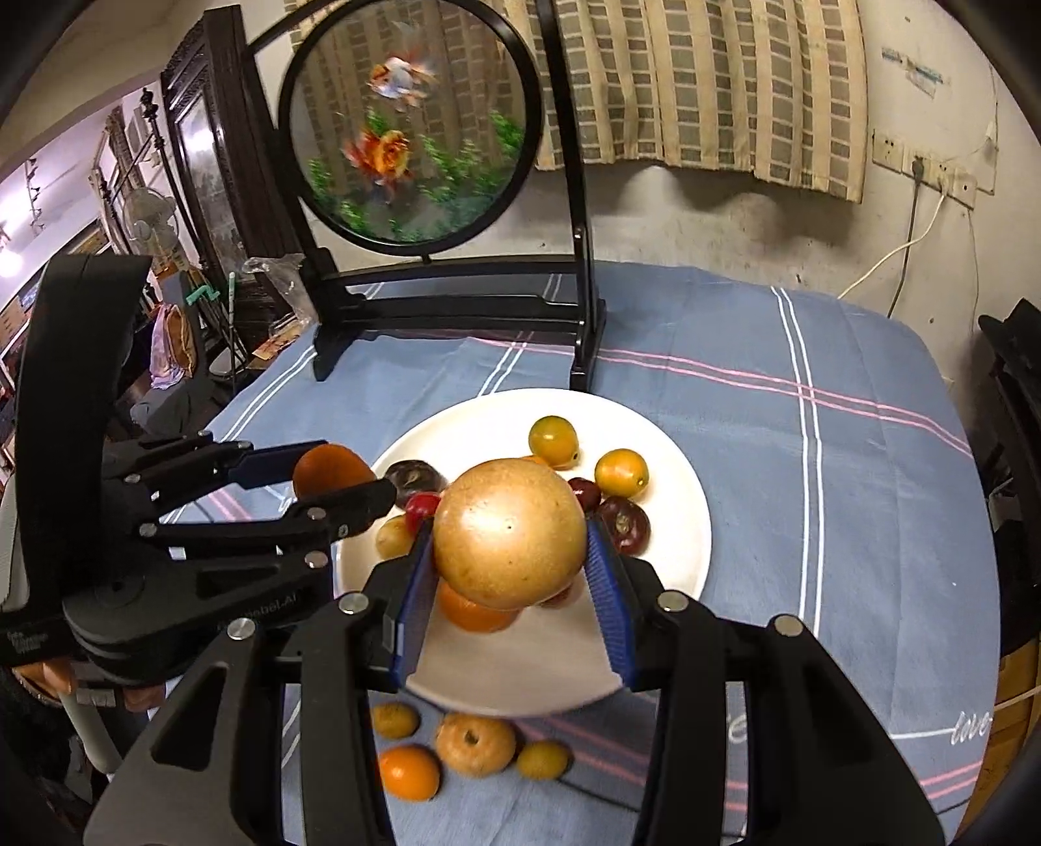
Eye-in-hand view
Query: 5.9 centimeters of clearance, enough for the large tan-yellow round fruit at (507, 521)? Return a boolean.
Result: true
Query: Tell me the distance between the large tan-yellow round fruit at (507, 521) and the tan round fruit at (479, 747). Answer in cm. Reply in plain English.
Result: Straight-line distance, the large tan-yellow round fruit at (507, 521) to the tan round fruit at (479, 747): 16.4 centimeters.
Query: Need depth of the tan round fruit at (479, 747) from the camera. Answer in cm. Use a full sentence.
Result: The distance between the camera and the tan round fruit at (479, 747) comes out to 16.5 centimeters.
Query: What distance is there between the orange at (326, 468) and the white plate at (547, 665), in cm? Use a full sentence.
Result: In the real scene, the orange at (326, 468) and the white plate at (547, 665) are separated by 16.7 centimeters, point to point.
